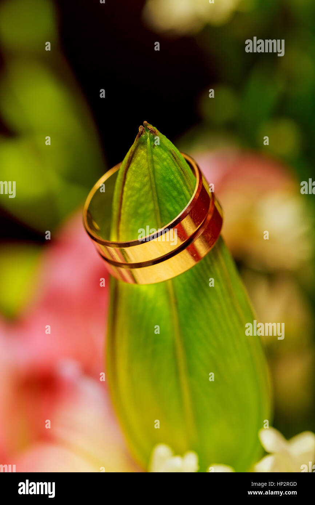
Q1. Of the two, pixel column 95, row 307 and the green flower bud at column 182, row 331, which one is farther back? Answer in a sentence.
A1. Pixel column 95, row 307 sits farther back.

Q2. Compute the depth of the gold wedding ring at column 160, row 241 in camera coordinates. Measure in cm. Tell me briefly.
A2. 9.7 cm, roughly.

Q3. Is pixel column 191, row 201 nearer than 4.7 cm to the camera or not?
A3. nope

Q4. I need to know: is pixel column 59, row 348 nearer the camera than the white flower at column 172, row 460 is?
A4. nope

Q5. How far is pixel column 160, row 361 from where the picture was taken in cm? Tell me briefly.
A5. Roughly 11.1 cm from the viewpoint.

